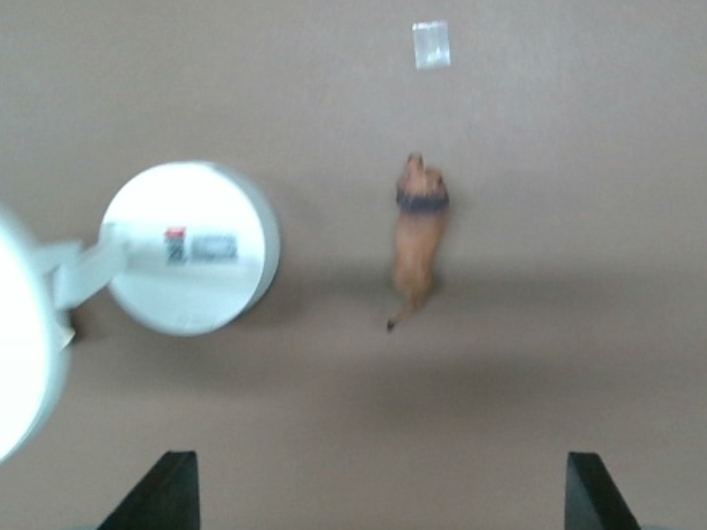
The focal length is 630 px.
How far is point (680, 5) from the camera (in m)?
0.42
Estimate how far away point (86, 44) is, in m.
0.45
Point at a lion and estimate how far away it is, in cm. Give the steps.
Position in the image: (419, 242)
Opposite edges: (395, 241), (440, 243)
Size in pixels = sqrt((440 - 395)^2 + (243 - 241)^2) = 45 px
Real size ≈ 3.0 cm
Distance = focal length * real size / size in pixels = 630 * 3.0 / 45 = 42.0 cm
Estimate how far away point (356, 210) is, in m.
0.45
